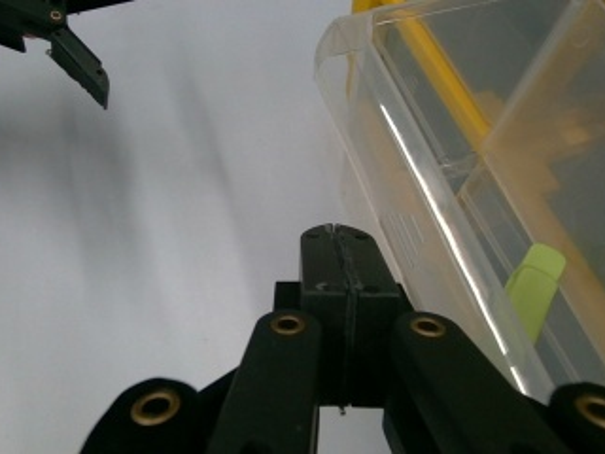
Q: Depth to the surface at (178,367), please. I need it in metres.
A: 0.257
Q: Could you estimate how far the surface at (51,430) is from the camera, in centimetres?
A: 24.0
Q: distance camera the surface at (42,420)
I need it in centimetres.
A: 24.2
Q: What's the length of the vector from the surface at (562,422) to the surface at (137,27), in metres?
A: 0.440
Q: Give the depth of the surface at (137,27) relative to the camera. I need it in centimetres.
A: 38.7
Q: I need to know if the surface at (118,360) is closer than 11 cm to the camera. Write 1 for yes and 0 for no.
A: 0
